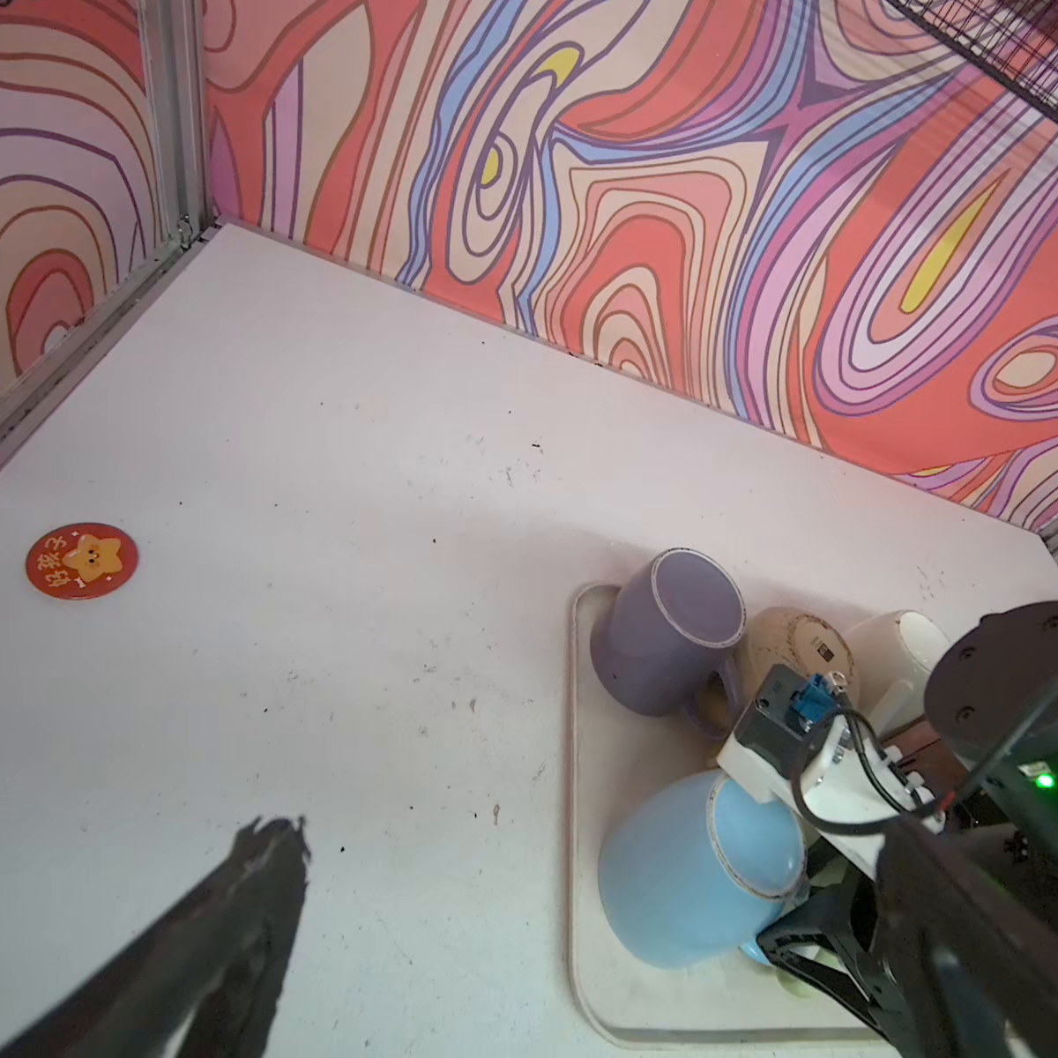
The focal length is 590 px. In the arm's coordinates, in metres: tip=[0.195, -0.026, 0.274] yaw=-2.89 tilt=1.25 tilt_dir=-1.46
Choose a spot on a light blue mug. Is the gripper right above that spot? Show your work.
Light blue mug: at (692, 871)
Going straight down, the gripper lands at: (352, 1033)
Offset right in the picture ≈ 0.135 m
Offset up in the picture ≈ 0.054 m
Picture right, in the arm's axes = (cos(yaw), sin(yaw)) = (cos(-2.89), sin(-2.89)) = (-0.969, -0.249)
Picture up, in the arm's axes = (-sin(yaw), cos(yaw)) = (0.249, -0.969)
Move = offset right × picture right + offset up × picture up = 0.135 × (-0.969, -0.249) + 0.054 × (0.249, -0.969) = (-0.117, -0.086) m
New position = tip + move = (0.195, -0.026) + (-0.117, -0.086) = (0.078, -0.112) m
Distance to move = √((-0.117)² + (-0.086)²) = 0.145 m
Lined up (within 0.02 m)? 0.145 ≥ 0.02, so no
